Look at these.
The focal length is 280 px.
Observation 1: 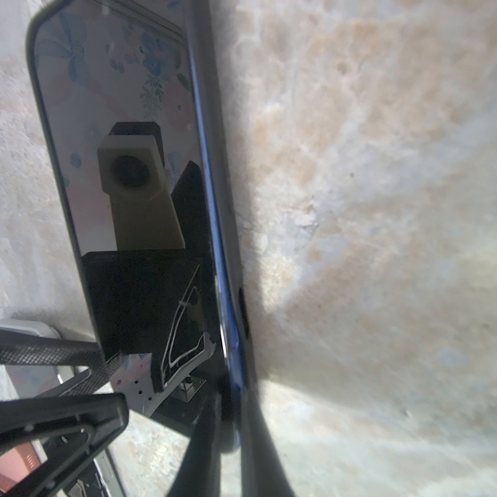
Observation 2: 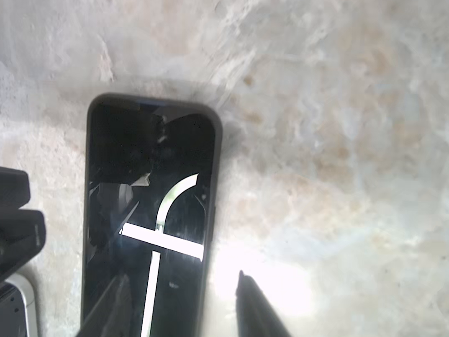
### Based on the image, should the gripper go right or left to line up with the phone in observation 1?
Left

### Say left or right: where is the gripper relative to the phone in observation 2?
Right

